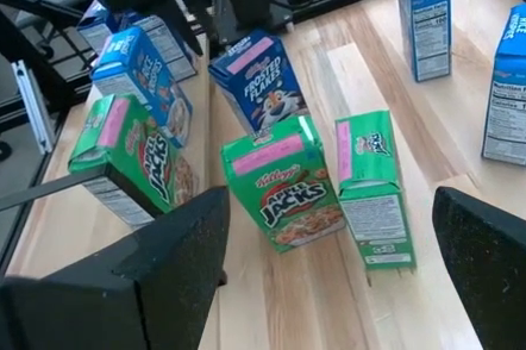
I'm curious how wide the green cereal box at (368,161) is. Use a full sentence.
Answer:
Edge to edge, the green cereal box at (368,161) spans 4.0 cm.
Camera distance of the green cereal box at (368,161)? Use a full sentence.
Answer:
From the lens, the green cereal box at (368,161) is about 25.5 cm away.
